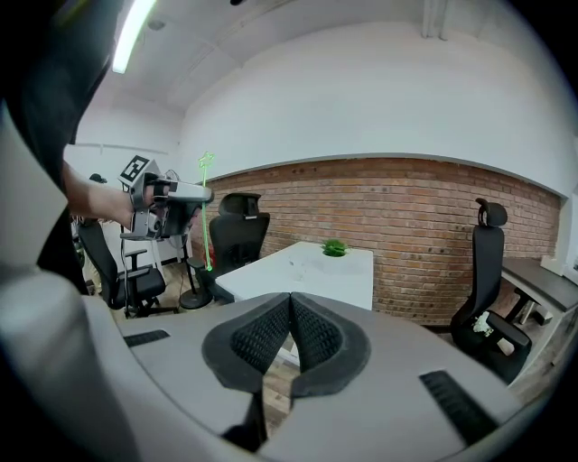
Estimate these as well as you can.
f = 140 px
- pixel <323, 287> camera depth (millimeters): 513
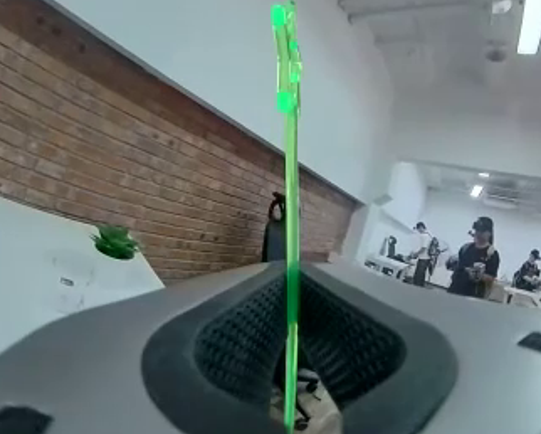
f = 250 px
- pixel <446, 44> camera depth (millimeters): 1877
